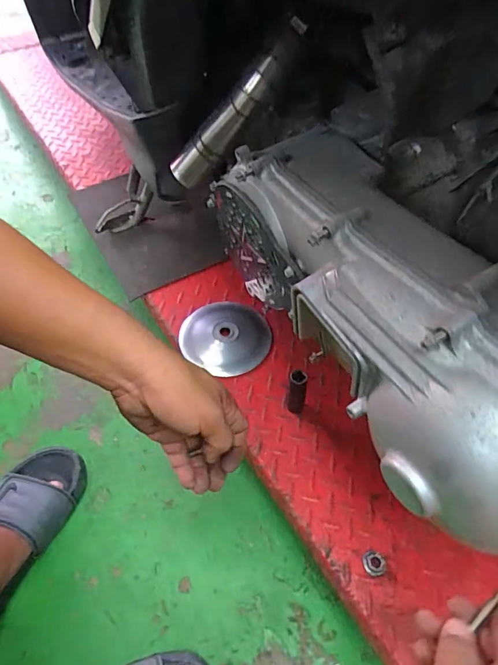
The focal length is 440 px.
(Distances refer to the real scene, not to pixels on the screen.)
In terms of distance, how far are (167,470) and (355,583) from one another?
332 mm

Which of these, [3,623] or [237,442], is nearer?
[237,442]

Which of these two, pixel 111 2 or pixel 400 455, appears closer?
pixel 400 455

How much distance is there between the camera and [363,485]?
53.7cm

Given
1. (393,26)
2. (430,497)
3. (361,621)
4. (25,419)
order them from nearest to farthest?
1. (430,497)
2. (393,26)
3. (361,621)
4. (25,419)

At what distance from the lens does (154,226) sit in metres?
0.817

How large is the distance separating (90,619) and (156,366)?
17.13 inches

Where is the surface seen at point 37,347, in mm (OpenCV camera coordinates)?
(-160, 11, 336)

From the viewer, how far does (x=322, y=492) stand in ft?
1.743

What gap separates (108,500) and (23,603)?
15.8cm

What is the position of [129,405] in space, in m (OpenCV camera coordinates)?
(-0.098, 0.060, 0.365)

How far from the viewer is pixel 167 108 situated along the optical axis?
0.479m

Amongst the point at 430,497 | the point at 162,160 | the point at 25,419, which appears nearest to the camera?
the point at 430,497

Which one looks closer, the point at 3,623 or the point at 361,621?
the point at 361,621

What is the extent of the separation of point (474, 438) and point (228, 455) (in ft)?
0.730

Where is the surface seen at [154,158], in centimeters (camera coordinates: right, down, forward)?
(-12.0, -22.1, 56.3)

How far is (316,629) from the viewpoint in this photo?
1.883ft

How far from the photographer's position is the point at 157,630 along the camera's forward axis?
571 mm

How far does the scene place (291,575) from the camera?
608 millimetres

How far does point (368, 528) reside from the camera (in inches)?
19.99

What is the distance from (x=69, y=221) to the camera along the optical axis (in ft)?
3.517

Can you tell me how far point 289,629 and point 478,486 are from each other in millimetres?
433

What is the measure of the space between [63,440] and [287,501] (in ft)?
1.306
